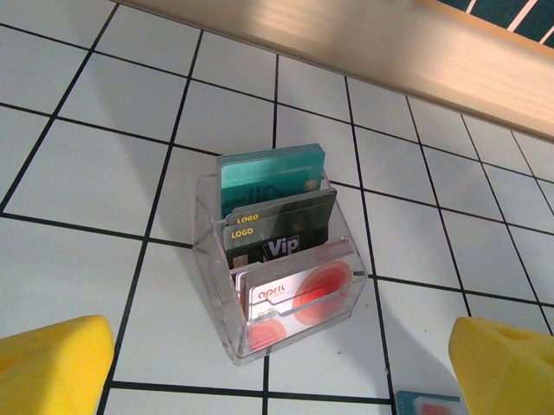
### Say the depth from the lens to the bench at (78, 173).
27.2 cm

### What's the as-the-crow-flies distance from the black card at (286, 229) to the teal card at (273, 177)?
3.9 cm

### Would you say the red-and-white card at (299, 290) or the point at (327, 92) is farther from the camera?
the point at (327, 92)

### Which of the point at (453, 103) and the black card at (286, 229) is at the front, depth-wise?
the black card at (286, 229)

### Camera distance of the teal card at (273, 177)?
24.8 cm

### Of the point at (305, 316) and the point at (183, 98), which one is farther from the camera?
the point at (183, 98)

